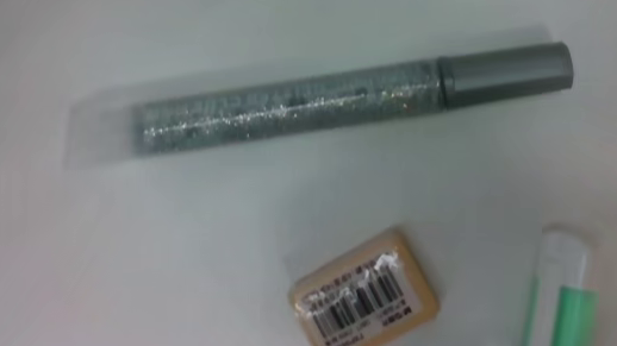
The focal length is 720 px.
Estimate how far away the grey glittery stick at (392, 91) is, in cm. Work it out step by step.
Physical size ≈ 11.0 cm
Edges: (135, 131), (571, 64)
Size in pixels = sqrt((571 - 135)^2 + (131 - 64)^2) = 441 px
Depth = focal length * physical size / size in pixels = 720 * 11.0 / 441 = 18.0 cm
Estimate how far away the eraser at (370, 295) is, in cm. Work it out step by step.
Physical size ≈ 3.1 cm
Edges: (305, 331), (419, 269)
Size in pixels = sqrt((419 - 305)^2 + (331 - 269)^2) = 130 px
Depth = focal length * physical size / size in pixels = 720 * 3.1 / 130 = 17.2 cm
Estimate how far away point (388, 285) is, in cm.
17.4
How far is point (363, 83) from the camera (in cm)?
17.9
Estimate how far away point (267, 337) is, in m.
0.186
